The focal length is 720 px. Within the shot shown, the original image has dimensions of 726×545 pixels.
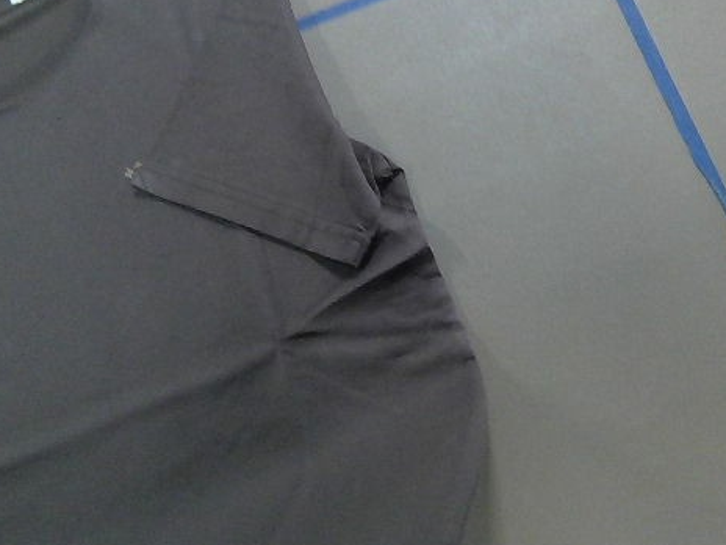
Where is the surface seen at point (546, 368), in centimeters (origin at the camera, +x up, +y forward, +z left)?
(-5.5, 40.7, -10.4)

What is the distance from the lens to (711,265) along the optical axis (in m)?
0.401

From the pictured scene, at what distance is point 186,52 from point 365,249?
0.205 m

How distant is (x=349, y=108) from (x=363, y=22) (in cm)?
6.6

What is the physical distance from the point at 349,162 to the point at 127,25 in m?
0.212

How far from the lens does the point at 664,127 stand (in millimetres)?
429

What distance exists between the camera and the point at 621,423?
1.279 feet

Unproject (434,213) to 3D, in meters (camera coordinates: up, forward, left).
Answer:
(0.036, 0.447, -0.044)

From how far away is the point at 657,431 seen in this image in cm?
38.4

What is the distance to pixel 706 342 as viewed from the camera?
0.391 meters

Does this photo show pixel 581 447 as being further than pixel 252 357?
No

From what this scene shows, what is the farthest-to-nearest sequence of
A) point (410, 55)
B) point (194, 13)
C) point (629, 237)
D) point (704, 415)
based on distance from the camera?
point (194, 13) → point (410, 55) → point (629, 237) → point (704, 415)

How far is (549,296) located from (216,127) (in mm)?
251

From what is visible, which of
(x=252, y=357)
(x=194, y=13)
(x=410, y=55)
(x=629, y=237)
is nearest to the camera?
(x=629, y=237)

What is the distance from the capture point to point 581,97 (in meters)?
0.447

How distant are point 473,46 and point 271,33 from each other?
0.143 metres

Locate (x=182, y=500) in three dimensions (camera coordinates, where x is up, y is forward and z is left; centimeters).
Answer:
(-13.4, 43.2, 10.6)

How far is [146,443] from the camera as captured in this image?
44.7cm

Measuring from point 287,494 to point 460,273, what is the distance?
16.3 cm

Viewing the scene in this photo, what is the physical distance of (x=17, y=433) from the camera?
1.536 feet

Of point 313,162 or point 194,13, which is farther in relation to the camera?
point 194,13

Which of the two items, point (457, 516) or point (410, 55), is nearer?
point (457, 516)

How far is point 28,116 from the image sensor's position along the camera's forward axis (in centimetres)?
53.7
